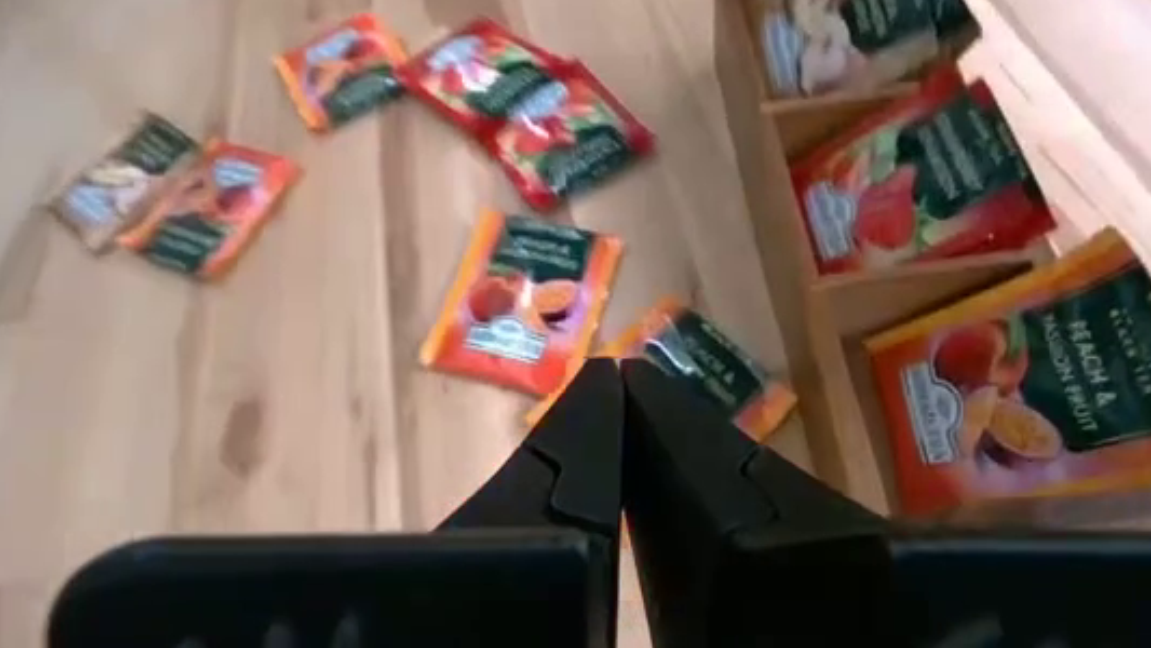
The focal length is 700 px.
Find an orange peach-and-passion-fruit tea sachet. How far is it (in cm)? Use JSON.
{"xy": [1050, 396], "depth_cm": 19.3}
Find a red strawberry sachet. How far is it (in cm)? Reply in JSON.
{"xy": [921, 191], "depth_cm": 23.8}
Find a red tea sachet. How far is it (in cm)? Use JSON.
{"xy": [478, 68], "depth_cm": 36.8}
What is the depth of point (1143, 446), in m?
0.173
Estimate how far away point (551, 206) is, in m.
0.319
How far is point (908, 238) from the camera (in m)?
0.234
